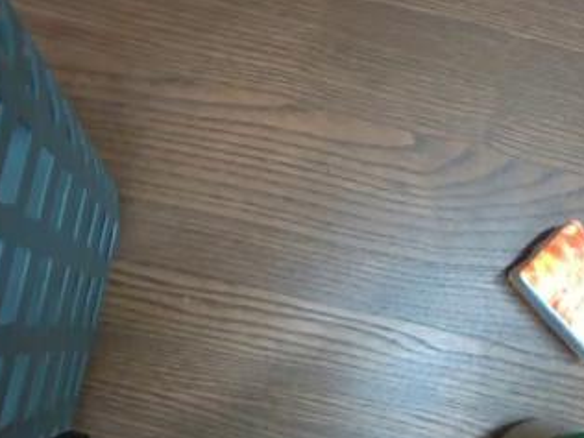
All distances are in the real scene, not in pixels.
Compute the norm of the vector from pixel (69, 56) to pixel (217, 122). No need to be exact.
4 in

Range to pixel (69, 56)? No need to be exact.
16 in

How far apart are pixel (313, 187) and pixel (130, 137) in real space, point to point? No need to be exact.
5 in

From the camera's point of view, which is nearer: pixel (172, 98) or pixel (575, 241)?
pixel (575, 241)

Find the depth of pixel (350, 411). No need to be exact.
14 in

